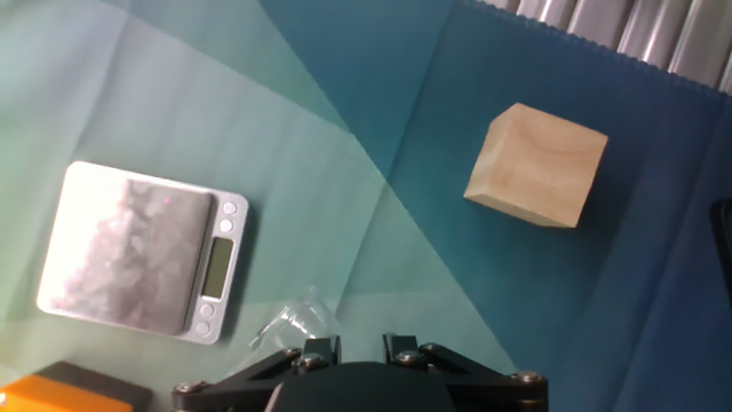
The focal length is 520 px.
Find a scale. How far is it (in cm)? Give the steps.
Position in the image: (149, 232)
Edges: (51, 234), (234, 272)
Size in pixels = √((234 − 51)² + (272 − 234)²) = 187 px
True size ≈ 12.5 cm
Depth = focal length × true size ÷ size in pixels = 520 × 12.5 ÷ 187 = 34.8 cm
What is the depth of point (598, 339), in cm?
36.6
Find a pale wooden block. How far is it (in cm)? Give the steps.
Position in the image: (532, 177)
Edges: (483, 147), (590, 186)
Size in pixels = √((590 − 483)² + (186 − 147)²) = 114 px
True size ≈ 7.3 cm
Depth = focal length × true size ÷ size in pixels = 520 × 7.3 ÷ 114 = 33.3 cm
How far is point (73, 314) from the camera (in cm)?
35.0
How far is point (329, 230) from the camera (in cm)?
36.7
